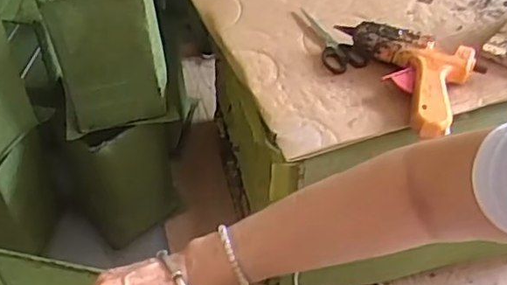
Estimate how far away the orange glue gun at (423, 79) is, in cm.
82.8
